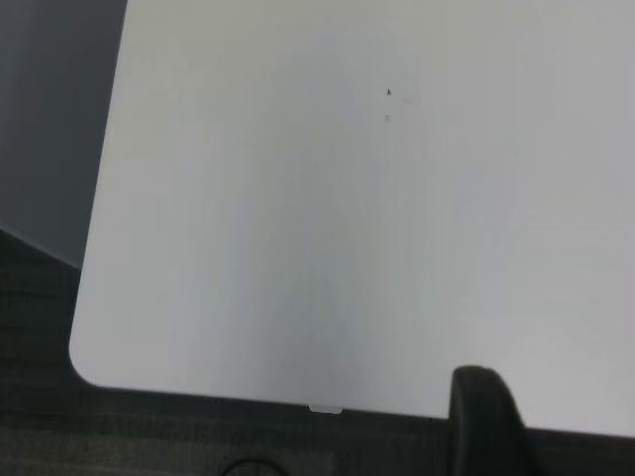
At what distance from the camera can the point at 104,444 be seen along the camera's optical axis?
1.308m

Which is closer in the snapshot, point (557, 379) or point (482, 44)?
point (557, 379)

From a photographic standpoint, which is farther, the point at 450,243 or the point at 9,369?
the point at 9,369

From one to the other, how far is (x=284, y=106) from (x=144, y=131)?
0.110m

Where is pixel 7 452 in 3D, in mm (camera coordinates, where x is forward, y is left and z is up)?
(1328, 594, -413)

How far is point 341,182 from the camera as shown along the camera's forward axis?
512 mm

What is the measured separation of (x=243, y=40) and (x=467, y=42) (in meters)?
0.173

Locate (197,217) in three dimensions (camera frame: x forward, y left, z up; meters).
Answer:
(0.517, 0.089, 0.016)

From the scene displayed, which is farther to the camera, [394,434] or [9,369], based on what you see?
[9,369]

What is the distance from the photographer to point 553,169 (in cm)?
49.8

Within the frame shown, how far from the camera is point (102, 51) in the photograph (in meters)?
1.146

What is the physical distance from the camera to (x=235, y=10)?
0.559 m

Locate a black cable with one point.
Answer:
(278,468)

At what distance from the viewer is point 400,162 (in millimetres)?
511

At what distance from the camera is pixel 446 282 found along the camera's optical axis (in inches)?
19.09

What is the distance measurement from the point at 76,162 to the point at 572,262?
32.66 inches

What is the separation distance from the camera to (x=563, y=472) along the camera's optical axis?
3.895 feet

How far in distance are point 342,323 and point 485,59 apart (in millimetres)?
226
